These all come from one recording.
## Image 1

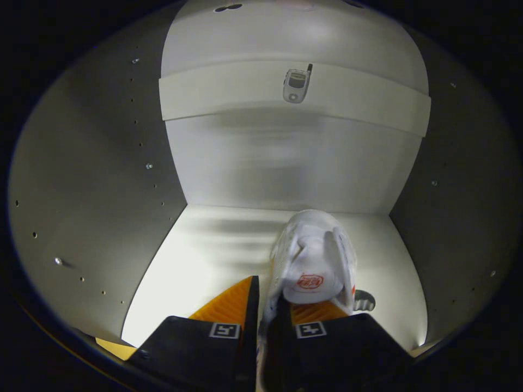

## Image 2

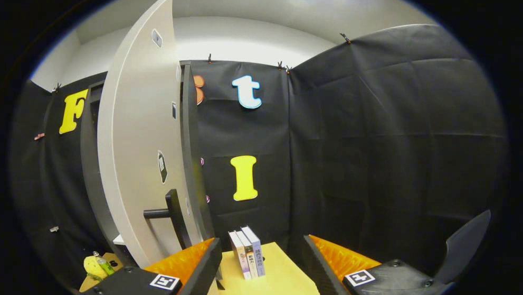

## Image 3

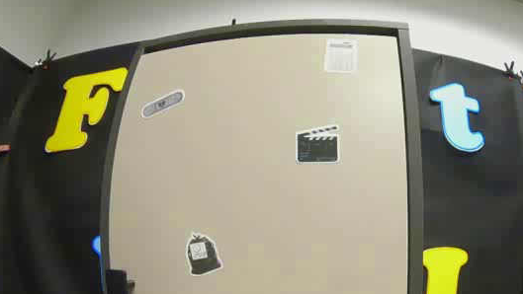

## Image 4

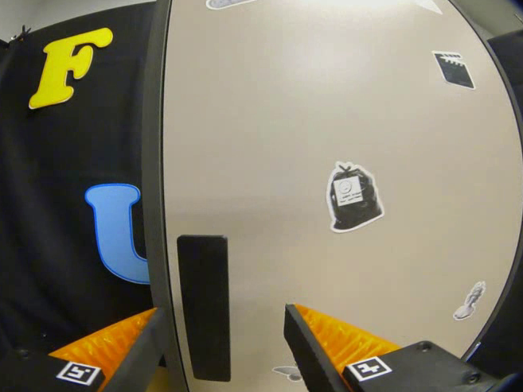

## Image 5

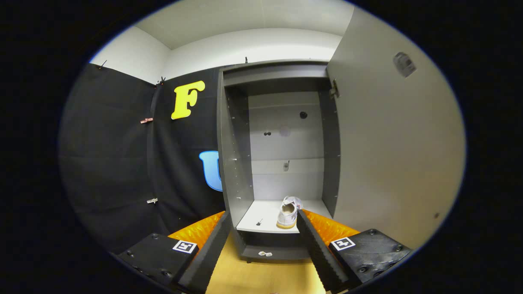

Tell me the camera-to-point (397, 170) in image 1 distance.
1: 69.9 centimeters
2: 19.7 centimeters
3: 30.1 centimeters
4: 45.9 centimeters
2: 19.7 centimeters
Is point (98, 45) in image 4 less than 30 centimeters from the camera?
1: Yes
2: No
2: No
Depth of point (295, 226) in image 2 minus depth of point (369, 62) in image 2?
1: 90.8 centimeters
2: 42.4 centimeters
2: 42.4 centimeters
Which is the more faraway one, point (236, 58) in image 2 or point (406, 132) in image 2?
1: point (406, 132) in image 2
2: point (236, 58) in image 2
2: point (236, 58) in image 2
